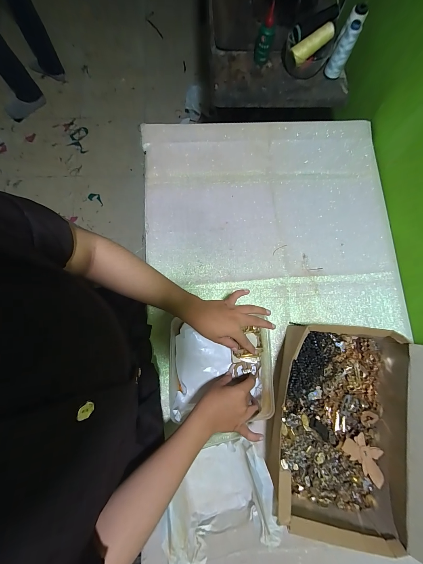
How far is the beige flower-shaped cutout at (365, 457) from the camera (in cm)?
43.4
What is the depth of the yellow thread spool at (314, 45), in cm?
59.3
